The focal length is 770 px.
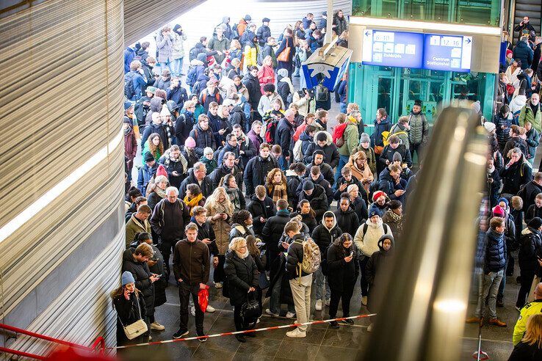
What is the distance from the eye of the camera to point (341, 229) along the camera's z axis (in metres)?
12.7

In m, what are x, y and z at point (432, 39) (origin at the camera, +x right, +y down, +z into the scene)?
(4.14, -3.62, 19.64)

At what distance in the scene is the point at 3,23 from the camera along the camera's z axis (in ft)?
21.3

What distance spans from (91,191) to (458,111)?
675 cm

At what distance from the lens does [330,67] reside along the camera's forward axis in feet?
53.5

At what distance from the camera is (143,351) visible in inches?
56.6

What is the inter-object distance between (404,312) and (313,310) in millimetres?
10386

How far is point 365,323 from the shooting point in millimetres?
11383

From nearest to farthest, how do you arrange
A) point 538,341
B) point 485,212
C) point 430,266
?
1. point 430,266
2. point 485,212
3. point 538,341

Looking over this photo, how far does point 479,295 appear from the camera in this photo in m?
2.83

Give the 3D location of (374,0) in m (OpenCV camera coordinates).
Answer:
(2.68, -4.68, 19.94)

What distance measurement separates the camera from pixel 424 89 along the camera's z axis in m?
20.3

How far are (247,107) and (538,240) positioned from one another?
33.3 feet

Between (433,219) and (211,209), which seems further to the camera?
(211,209)

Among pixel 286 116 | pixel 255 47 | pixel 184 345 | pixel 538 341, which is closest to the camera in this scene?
pixel 538 341

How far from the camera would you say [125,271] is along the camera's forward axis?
10.0 metres

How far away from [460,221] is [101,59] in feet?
24.4

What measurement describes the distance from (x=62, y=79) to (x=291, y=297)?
516 cm

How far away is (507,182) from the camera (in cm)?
1537

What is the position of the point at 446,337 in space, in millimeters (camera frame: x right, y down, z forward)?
(374, 336, 1639)

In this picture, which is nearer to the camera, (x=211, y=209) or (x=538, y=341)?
(x=538, y=341)

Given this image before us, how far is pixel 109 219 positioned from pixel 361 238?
13.5ft

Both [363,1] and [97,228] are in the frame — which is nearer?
[97,228]
